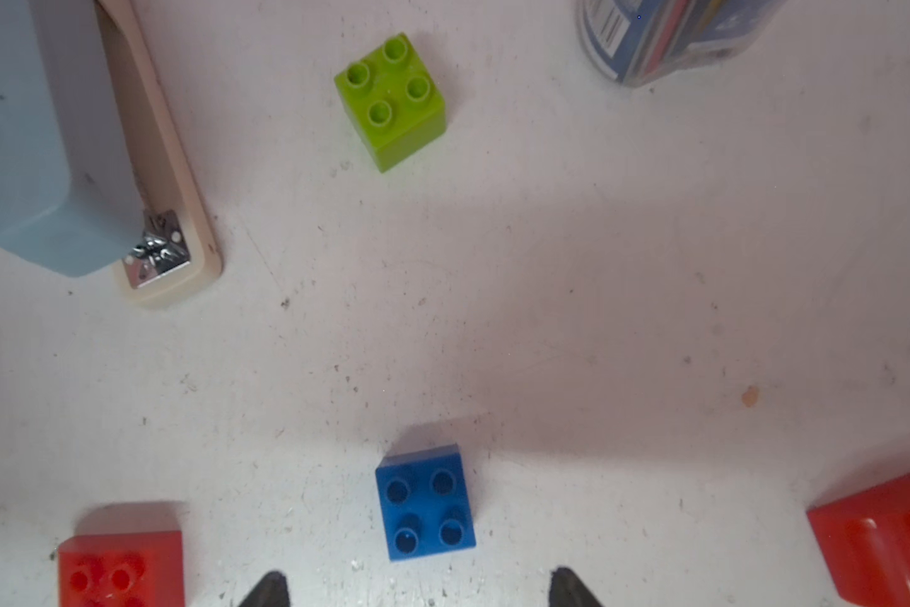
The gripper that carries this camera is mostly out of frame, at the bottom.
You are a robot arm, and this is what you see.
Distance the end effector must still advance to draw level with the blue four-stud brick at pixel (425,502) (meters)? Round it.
0.05 m.

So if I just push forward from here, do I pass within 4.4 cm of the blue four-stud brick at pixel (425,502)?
Yep.

